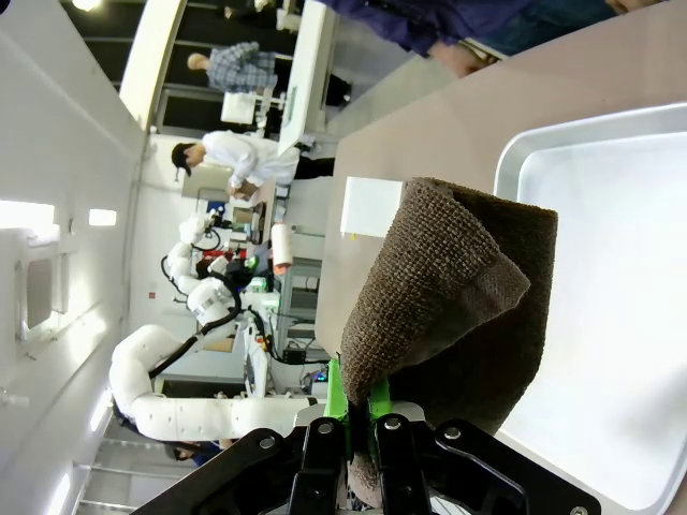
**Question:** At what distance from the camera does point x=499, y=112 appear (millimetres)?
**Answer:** Looks like 467 millimetres.

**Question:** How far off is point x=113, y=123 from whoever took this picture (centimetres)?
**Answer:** Maybe 365.6 centimetres.

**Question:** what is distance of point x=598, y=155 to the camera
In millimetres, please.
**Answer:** Estimated at 317 millimetres.

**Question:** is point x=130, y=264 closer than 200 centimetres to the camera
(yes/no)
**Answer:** No

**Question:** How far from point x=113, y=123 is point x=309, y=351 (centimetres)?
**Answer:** That's roughly 338.9 centimetres.

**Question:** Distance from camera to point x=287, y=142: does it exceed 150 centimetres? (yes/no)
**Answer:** Yes

